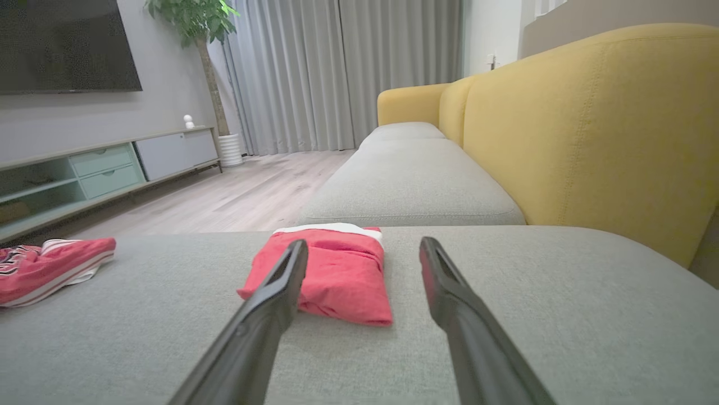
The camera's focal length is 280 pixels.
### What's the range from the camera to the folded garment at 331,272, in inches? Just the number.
11

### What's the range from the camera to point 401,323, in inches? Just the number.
10

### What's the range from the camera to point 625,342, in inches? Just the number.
9

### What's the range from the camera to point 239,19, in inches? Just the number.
133

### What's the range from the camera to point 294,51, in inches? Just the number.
134

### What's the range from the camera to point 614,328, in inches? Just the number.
10

